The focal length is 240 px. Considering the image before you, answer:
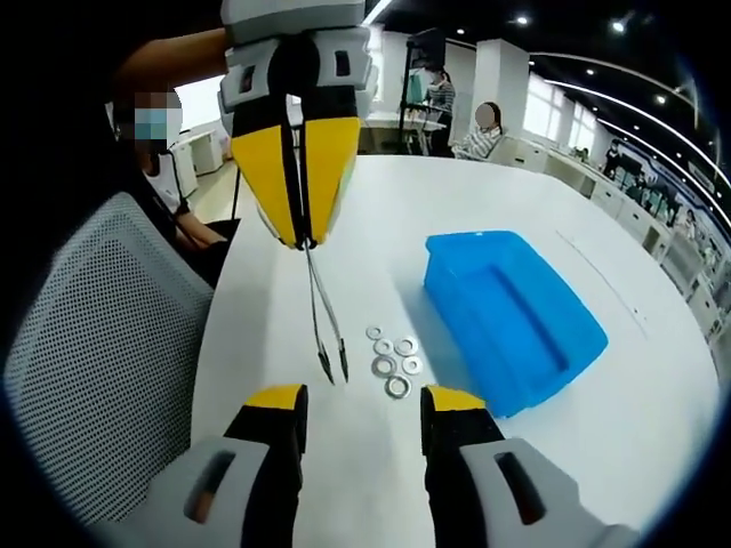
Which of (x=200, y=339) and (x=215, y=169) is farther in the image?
(x=215, y=169)

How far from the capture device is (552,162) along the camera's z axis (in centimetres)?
202.7

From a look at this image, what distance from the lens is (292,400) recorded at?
9.0 centimetres

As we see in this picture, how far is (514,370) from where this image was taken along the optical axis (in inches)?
4.64

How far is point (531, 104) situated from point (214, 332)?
18.235 ft

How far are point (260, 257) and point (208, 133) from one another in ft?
13.084

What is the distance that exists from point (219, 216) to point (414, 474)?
238.5 centimetres

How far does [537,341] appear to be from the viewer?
0.187m

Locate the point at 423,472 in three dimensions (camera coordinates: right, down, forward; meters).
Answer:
(0.036, 0.124, 0.116)

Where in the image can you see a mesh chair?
(103, 320)

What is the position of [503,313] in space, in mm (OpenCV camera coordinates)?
(137, 34, 214)

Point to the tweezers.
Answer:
[326, 363]

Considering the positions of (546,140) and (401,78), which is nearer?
(401,78)

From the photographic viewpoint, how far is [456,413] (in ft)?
0.250

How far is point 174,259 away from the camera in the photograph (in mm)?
185

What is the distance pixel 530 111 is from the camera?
303.1 centimetres

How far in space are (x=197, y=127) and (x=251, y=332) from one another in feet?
15.342

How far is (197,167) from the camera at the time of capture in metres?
2.873

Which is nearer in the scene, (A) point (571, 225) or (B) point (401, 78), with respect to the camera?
(A) point (571, 225)
